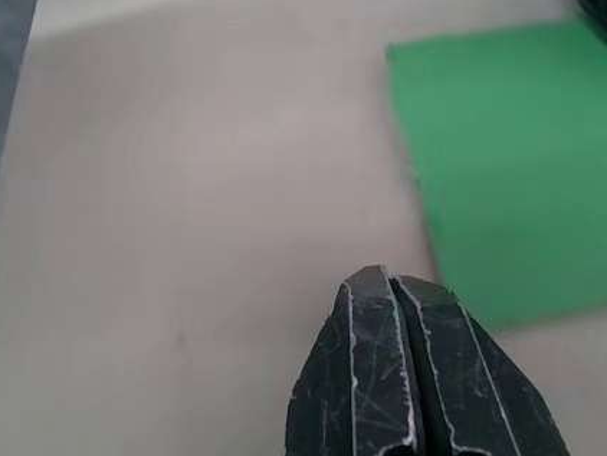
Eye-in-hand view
Operator: depth from camera for pixel [482, 391]
Roughly is fine.
Robot: About 63 mm
Operator: Tell me the distance between the camera and pixel [361, 118]. Roughly is fine.
Robot: About 132 mm
Operator: Measure pixel [361, 118] to pixel [446, 184], straight line. Roughly is fine.
Robot: About 28 mm
